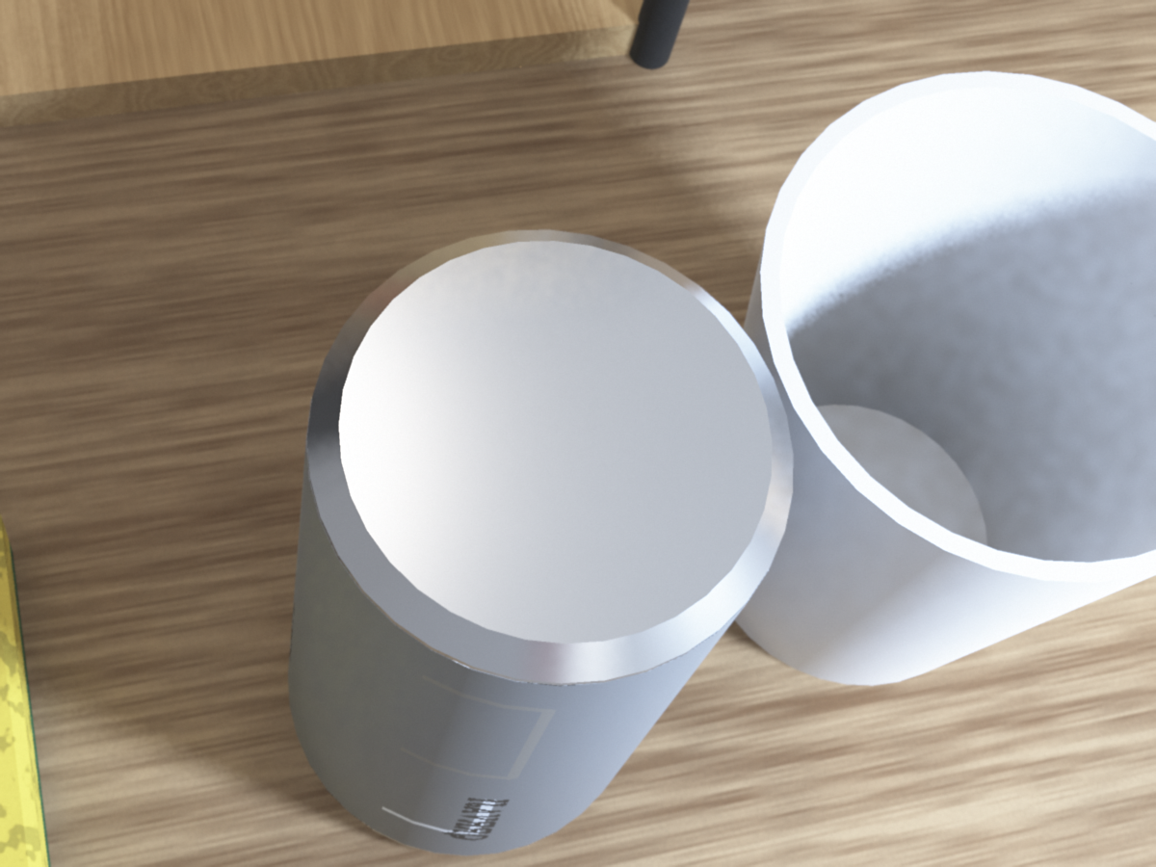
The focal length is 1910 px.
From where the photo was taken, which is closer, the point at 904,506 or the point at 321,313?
the point at 904,506

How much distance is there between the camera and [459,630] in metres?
0.241

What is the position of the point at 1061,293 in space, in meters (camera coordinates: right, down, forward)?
(0.088, -0.026, 0.347)

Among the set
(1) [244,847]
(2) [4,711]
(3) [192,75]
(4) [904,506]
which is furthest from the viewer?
(3) [192,75]

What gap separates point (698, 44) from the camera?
1.413 ft

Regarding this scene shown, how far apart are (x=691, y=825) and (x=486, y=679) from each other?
12.6 cm

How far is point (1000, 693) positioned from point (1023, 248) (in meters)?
0.092

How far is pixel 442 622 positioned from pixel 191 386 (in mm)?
153

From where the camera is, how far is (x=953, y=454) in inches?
15.49

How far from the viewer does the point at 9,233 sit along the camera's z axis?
1.263 feet

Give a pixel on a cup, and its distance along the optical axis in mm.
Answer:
(958, 372), 377 mm

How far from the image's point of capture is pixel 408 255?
0.398 metres

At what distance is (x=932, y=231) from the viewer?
1.132 feet

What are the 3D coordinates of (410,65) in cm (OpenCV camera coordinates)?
(-3.6, -7.9, 40.9)

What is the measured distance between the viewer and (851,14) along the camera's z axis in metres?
0.441

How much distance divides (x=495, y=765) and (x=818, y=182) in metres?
0.106

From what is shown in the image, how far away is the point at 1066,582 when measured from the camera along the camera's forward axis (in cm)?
27.9

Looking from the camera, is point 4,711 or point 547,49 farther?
point 547,49
